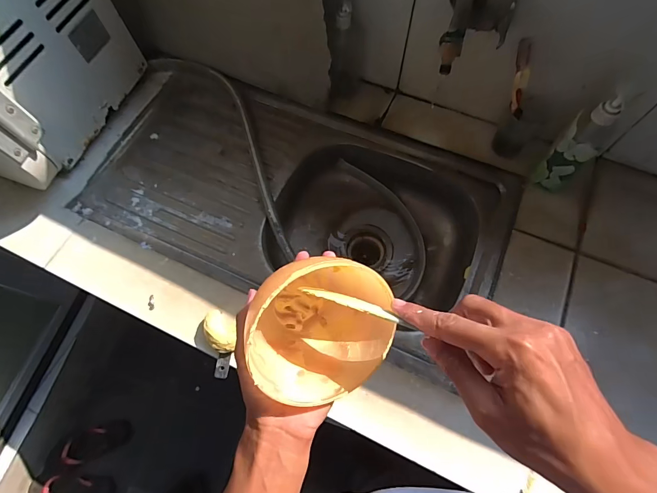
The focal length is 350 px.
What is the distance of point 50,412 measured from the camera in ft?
3.940

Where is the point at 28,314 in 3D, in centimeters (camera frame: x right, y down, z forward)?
(-94.0, 21.4, 110.4)

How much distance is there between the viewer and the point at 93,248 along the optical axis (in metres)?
0.601

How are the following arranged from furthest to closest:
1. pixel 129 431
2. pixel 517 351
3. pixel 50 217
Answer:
pixel 129 431 → pixel 50 217 → pixel 517 351

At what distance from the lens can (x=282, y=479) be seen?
27.9 centimetres

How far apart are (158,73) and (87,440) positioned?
4.091 feet

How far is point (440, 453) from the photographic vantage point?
0.482 metres

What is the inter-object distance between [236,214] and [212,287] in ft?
0.449

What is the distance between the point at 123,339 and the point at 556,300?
55.54 inches

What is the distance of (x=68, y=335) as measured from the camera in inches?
48.50

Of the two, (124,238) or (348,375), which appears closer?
(348,375)

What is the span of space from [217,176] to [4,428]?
1.157 m

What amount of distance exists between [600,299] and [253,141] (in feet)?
2.181

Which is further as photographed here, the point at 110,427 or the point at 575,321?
the point at 110,427

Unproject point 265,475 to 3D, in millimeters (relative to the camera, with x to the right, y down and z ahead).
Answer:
(-49, 180, 277)

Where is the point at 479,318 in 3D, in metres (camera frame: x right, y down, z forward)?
(0.106, 0.050, 0.247)

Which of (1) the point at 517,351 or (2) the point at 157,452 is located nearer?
(1) the point at 517,351

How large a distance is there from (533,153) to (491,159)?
0.069 m

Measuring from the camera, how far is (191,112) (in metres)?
0.716

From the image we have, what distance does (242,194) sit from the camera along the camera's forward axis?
25.35 inches

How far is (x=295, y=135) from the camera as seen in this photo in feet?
2.283

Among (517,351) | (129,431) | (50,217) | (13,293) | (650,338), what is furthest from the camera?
(129,431)

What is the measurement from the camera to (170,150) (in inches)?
26.83
